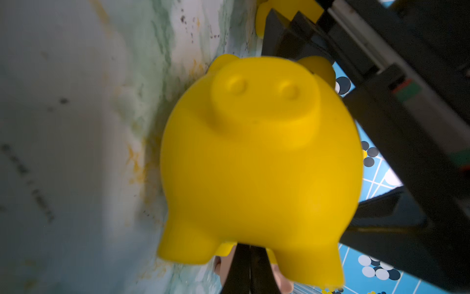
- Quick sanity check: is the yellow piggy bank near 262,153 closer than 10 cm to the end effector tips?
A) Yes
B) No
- A
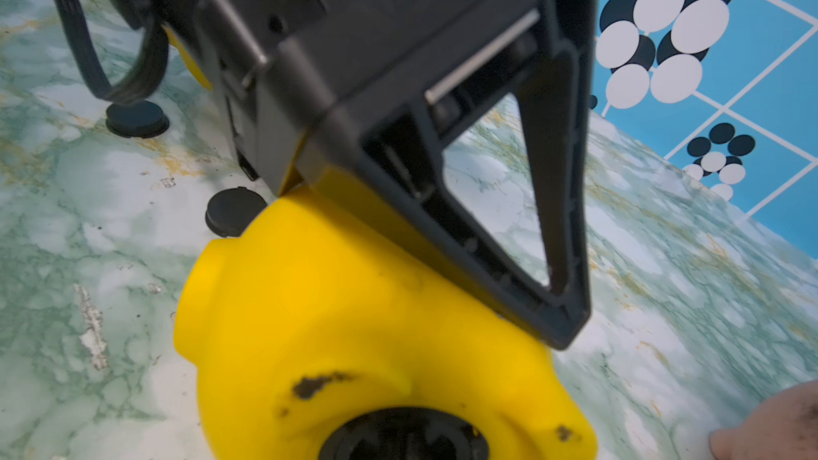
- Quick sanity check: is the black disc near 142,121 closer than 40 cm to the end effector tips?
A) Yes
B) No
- A
